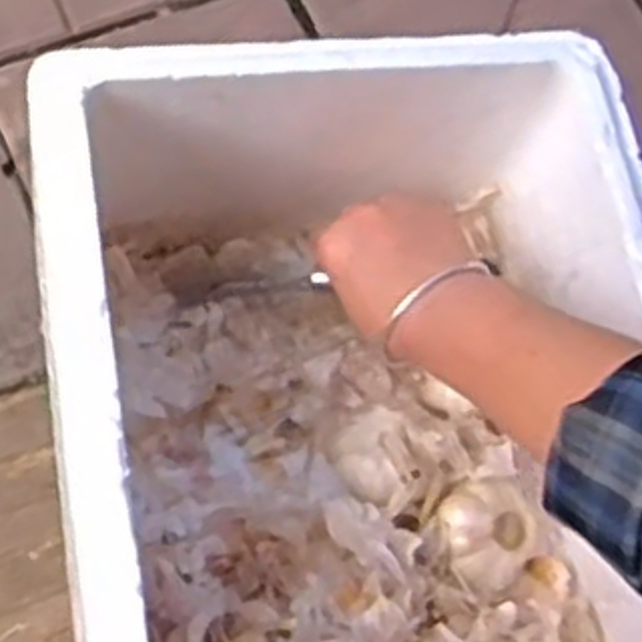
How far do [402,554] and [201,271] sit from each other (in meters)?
0.200

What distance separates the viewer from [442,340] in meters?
0.565

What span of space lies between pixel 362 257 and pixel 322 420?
105 millimetres

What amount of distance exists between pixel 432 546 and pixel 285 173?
8.40 inches

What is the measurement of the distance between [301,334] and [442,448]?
11.1 cm

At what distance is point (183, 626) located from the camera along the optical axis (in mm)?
564

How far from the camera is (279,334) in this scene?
2.284 feet

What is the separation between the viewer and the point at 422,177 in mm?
674

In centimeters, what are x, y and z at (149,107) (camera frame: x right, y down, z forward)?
(-8.3, -10.3, 59.2)

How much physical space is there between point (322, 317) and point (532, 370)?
0.194m

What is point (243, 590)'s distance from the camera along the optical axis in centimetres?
60.5

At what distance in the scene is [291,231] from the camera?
0.709m

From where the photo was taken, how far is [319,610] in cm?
58.3

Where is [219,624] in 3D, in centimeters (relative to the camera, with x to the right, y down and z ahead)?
(-4.8, 14.6, 57.0)

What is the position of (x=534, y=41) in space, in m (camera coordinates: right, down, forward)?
(0.106, -0.139, 0.637)

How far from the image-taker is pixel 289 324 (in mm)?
702

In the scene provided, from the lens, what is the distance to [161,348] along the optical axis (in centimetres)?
67.4
